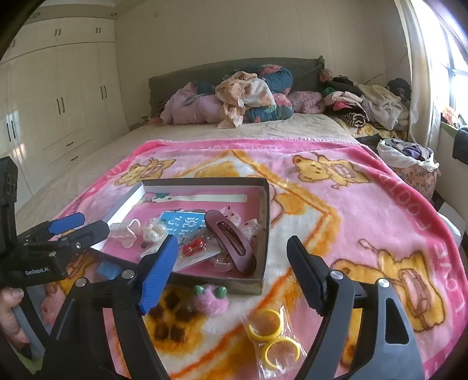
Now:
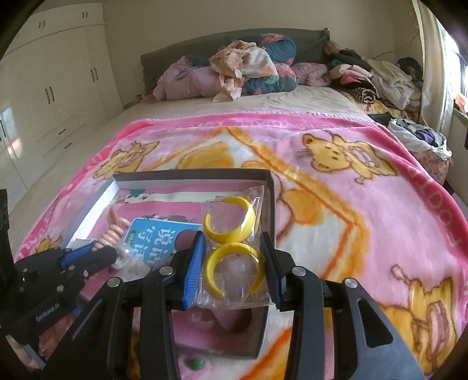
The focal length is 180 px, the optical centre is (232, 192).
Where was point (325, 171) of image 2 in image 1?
[309, 181]
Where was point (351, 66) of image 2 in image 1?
[343, 93]
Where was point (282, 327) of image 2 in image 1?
[278, 275]
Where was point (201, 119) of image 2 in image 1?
[209, 143]
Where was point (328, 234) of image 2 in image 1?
[308, 220]
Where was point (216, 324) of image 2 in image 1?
[233, 266]
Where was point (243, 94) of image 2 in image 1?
[244, 122]
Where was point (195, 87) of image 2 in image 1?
[201, 114]
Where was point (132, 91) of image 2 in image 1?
[139, 112]
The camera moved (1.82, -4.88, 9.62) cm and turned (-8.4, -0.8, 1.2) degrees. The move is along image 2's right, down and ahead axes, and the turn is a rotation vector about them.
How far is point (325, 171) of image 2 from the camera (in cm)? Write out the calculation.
Match in image 1: (309, 181)
Lens distortion: too large to triangulate
Estimated depth: about 28.5 cm
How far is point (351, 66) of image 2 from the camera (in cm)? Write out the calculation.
Match in image 1: (343, 93)
Lens distortion: too large to triangulate
Estimated depth: about 88.8 cm
